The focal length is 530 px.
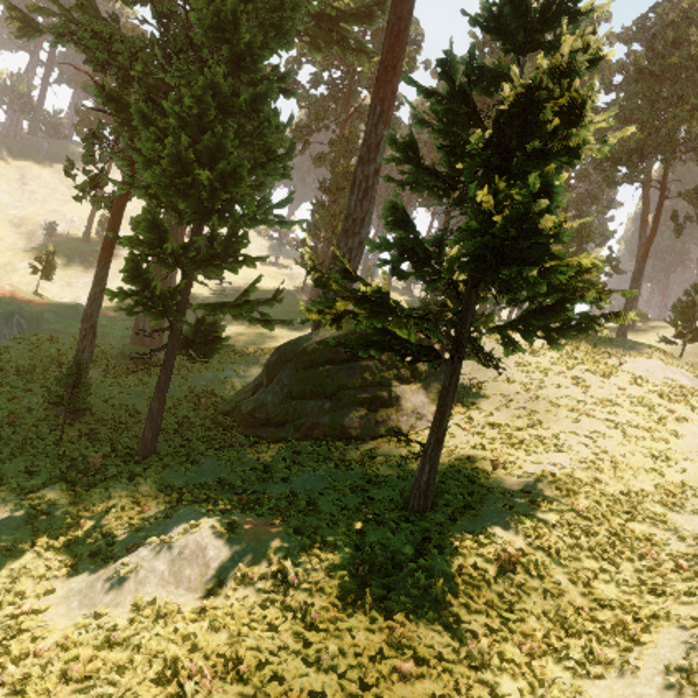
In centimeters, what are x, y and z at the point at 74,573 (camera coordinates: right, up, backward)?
(-757, -621, -1513)

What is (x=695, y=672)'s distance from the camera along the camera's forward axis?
9897 mm

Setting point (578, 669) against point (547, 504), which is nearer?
point (578, 669)

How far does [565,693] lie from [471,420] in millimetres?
13499

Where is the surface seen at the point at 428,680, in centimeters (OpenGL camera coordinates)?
(155, -636, -1023)

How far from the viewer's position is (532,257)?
1255 cm

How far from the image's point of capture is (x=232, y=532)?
1393 cm

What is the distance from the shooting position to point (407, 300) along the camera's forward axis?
68.2 meters

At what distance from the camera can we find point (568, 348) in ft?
101

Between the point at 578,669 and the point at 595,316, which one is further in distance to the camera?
the point at 595,316

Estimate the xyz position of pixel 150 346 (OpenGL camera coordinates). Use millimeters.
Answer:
(-12736, 201, -34619)

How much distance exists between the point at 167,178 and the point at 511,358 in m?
19.9

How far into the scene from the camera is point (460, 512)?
1607cm

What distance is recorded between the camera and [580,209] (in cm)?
5284

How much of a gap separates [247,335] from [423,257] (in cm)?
2736

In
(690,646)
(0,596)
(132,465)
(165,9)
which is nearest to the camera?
(690,646)

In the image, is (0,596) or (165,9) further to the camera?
(165,9)

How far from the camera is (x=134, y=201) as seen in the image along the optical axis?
8024cm

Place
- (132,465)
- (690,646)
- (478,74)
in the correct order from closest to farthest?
(690,646), (478,74), (132,465)

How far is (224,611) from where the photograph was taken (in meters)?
12.0

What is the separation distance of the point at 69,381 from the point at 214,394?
9.10 meters

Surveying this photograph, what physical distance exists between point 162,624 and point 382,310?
8.83 meters

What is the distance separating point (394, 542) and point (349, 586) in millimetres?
2103
